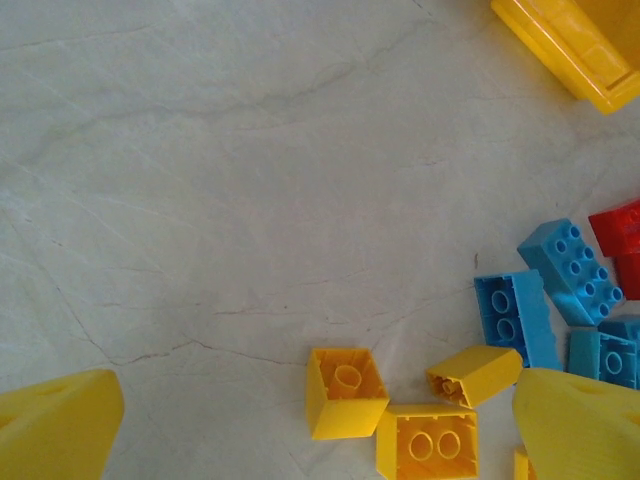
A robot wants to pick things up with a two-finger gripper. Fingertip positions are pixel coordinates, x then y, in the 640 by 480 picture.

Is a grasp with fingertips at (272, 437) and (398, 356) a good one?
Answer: Yes

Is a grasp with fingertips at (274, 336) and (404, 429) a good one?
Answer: No

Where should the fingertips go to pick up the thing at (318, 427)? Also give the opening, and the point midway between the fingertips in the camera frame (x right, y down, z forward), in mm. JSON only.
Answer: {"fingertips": [[286, 422], [385, 359]], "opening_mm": 60, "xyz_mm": [12, 74, 197]}

